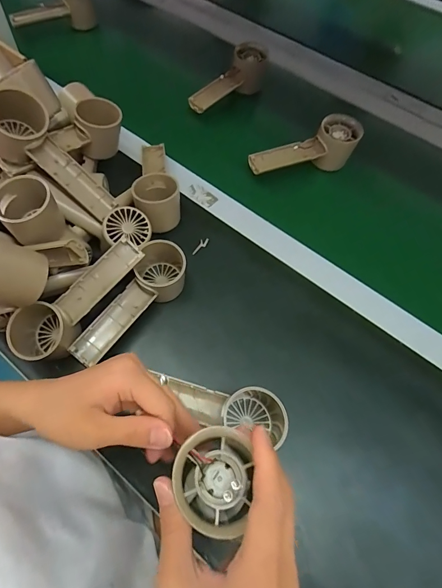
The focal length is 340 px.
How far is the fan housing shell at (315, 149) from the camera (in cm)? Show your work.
Edge pixels: (256, 175), (359, 122)
True span ≈ 16.9 cm
Apparent span = sqrt((359 - 256)^2 + (175 - 122)^2) = 116 px
Distance from the camera = focal length * true span / apparent span = 340 * 16.9 / 116 = 49.5 cm
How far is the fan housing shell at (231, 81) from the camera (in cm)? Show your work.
Edge pixels: (261, 47), (200, 114)
True span ≈ 14.8 cm
Apparent span = sqrt((261 - 200)^2 + (114 - 47)^2) = 91 px
Distance from the camera = focal length * true span / apparent span = 340 * 14.8 / 91 = 55.3 cm
